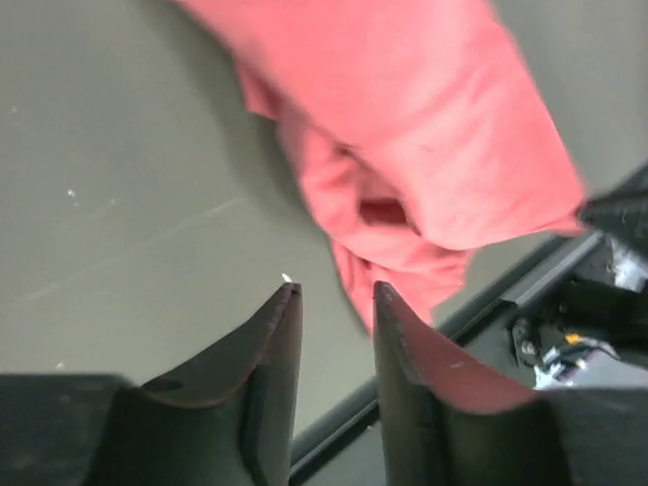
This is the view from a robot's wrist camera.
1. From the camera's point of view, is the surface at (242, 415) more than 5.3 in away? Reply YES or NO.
NO
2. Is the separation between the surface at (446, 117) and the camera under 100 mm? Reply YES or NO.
NO
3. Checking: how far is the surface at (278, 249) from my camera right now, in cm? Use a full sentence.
Measured from the camera, the surface at (278, 249) is 32.1 cm away.
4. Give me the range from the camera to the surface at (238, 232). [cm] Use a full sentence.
The estimated depth of the surface at (238, 232) from the camera is 30.3 cm.
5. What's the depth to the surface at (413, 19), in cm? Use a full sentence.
Measured from the camera, the surface at (413, 19) is 24.3 cm away.
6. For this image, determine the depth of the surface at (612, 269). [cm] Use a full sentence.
From where the picture was taken, the surface at (612, 269) is about 57.1 cm away.
